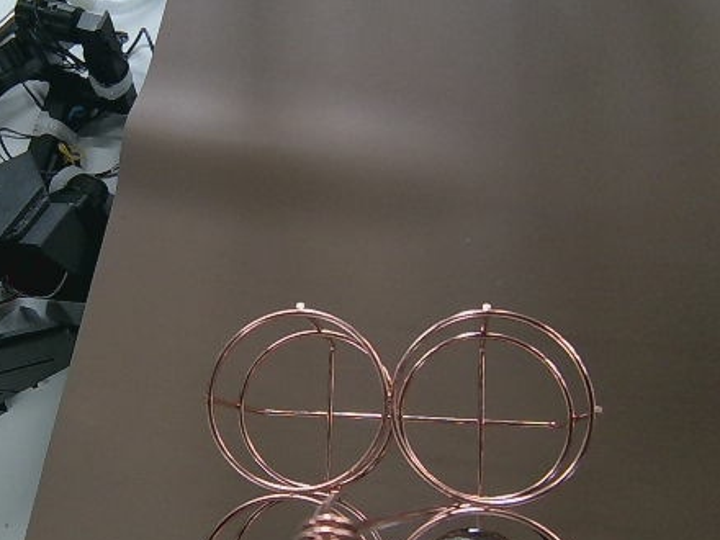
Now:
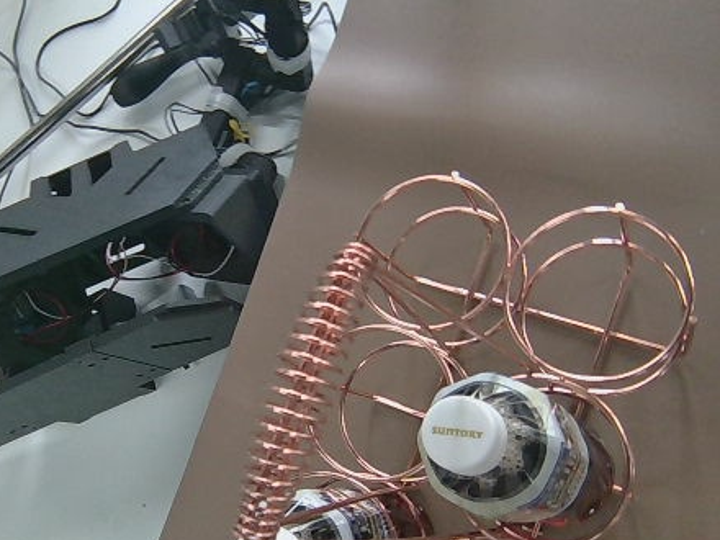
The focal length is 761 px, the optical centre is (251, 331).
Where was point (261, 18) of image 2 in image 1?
[79, 48]
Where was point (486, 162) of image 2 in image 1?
[291, 186]
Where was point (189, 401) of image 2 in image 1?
[42, 417]
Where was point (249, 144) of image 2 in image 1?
[80, 166]
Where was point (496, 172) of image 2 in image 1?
[300, 195]
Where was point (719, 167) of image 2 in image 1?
[483, 185]
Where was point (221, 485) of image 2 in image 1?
[71, 503]
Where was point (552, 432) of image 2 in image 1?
moved
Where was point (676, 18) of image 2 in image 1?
[443, 52]
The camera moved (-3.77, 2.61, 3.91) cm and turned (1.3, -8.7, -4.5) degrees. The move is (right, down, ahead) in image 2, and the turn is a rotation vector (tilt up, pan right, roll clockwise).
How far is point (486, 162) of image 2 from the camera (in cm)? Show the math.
Same point in image 1: (291, 186)
Lens distortion: small
With the camera's turn undone = (291, 186) rotated by (-1.3, 8.7, 4.5) degrees = (419, 209)
Parallax in x = 419 - 486 = -67 px
Pixels from centre = 419 - 251 = 168 px
Depth = (focal length * move right - pixels from centre * move ahead) / parallax = (761 * (-3.77) - 168 * 3.91) / (-67) = (-2868.97 - 656.88) / (-67) = -3525.85 / (-67) = 52.6 cm
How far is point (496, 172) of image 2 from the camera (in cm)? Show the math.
Same point in image 1: (300, 195)
Lens distortion: small
With the camera's turn undone = (300, 195) rotated by (-1.3, 8.7, 4.5) degrees = (428, 219)
Parallax in x = 428 - 496 = -68 px
Pixels from centre = 428 - 251 = 177 px
Depth = (focal length * move right - pixels from centre * move ahead) / parallax = (761 * (-3.77) - 177 * 3.91) / (-68) = (-2868.97 - 692.07) / (-68) = -3561.04 / (-68) = 52.4 cm
